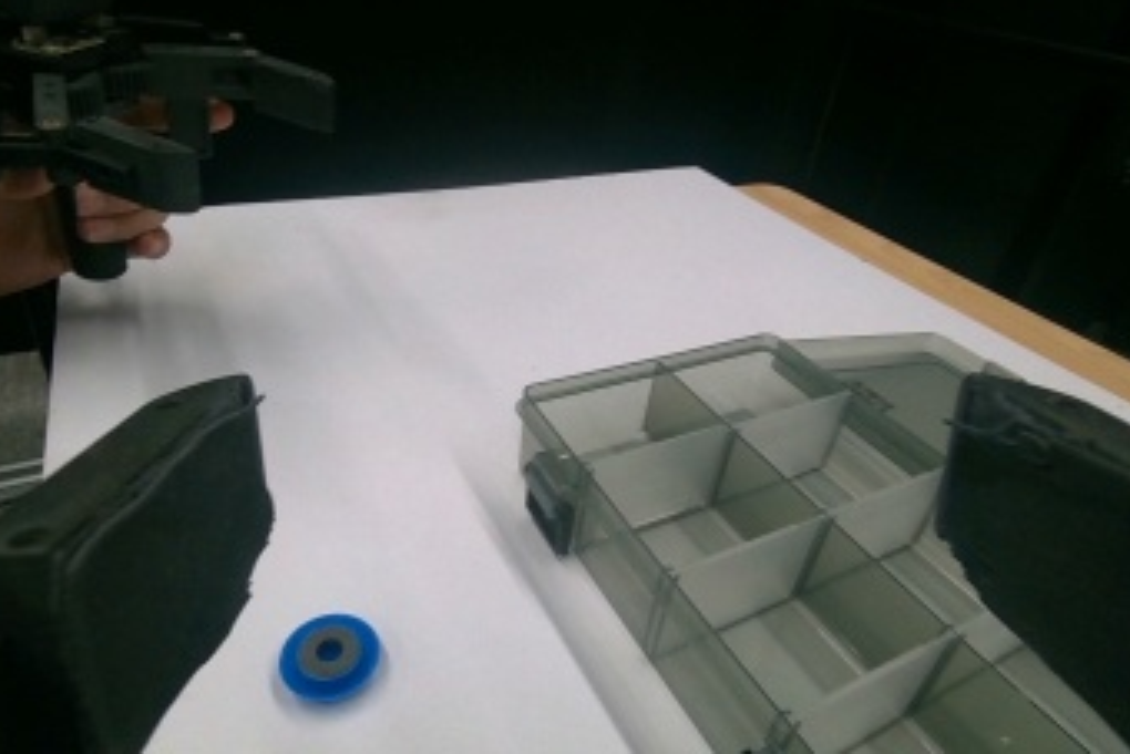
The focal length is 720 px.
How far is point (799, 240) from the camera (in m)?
0.537
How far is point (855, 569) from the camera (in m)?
0.226
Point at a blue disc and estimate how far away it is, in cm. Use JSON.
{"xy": [330, 646], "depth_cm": 21.7}
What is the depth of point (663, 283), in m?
0.457
